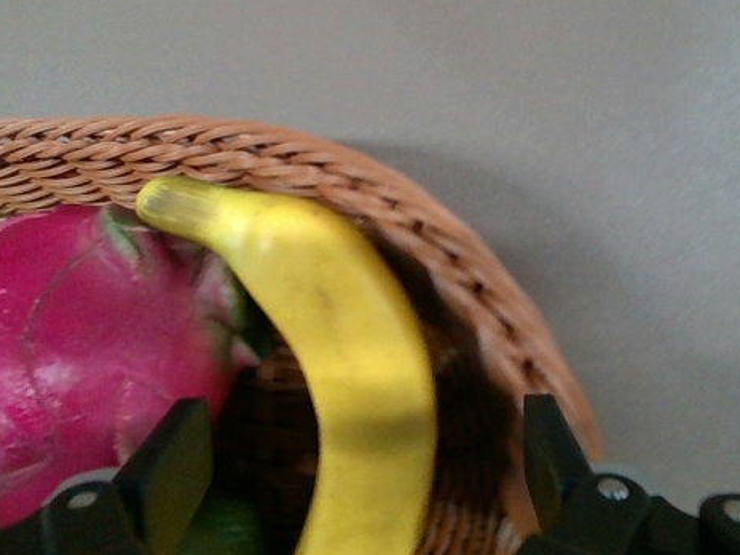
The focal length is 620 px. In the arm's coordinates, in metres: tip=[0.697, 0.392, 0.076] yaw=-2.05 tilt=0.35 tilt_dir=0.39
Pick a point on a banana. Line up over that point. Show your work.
Banana: at (348, 362)
Going straight down, the gripper lands at: (381, 404)
Error right in the picture ≈ -0.009 m
Error up in the picture ≈ 0.012 m
Picture right, in the arm's axes = (cos(yaw), sin(yaw)) = (cos(-2.05), sin(-2.05)) = (-0.461, -0.887)
Picture up, in the arm's axes = (-sin(yaw), cos(yaw)) = (0.887, -0.461)
Move = error right × picture right + error up × picture up = -0.009 × (-0.461, -0.887) + 0.012 × (0.887, -0.461) = (0.015, 0.002) m
Target = tip + move = (0.697, 0.392) + (0.015, 0.002) = (0.712, 0.394) m
Distance to move = √(0.015² + 0.002²) = 0.015 m
Lined up before moving (within 0.02 m)? 0.015 < 0.02, so yes
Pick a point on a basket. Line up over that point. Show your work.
Basket: at (420, 244)
Going straight down, the gripper lands at: (381, 404)
Error right in the picture ≈ 0.012 m
Error up in the picture ≈ 0.046 m
Picture right, in the arm's axes = (cos(yaw), sin(yaw)) = (cos(-2.05), sin(-2.05)) = (-0.461, -0.887)
Picture up, in the arm's axes = (-sin(yaw), cos(yaw)) = (0.887, -0.461)
Move = error right × picture right + error up × picture up = 0.012 × (-0.461, -0.887) + 0.046 × (0.887, -0.461) = (0.035, -0.032) m
Target = tip + move = (0.697, 0.392) + (0.035, -0.032) = (0.732, 0.360) m
Distance to move = √(0.035² + (-0.032)²) = 0.047 m
Lined up before moving (within 0.02 m)? 0.047 ≥ 0.02, so no
